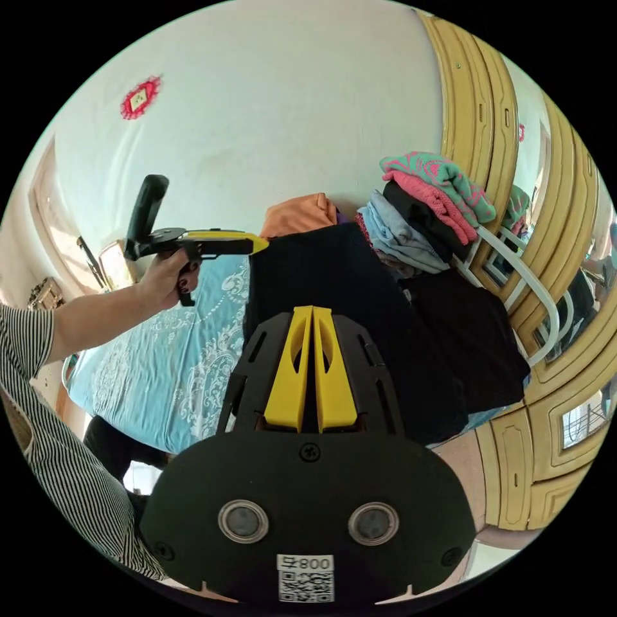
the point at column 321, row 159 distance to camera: 700 millimetres
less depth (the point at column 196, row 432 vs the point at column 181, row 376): The point at column 196, row 432
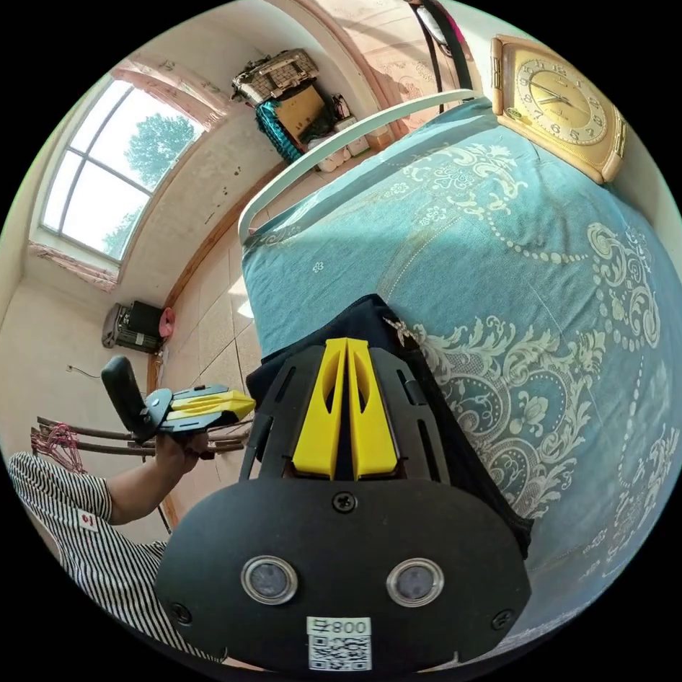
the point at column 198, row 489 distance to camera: 1460 millimetres
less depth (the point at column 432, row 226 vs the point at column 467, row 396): The point at column 467, row 396
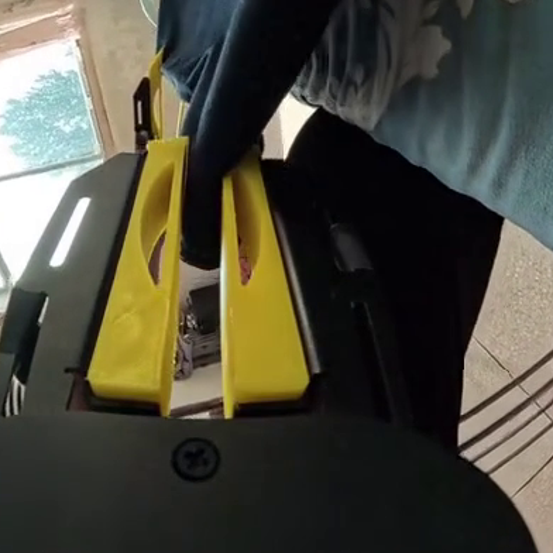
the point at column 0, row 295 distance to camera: 4072 millimetres
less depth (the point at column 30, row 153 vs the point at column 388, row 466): The point at column 388, row 466
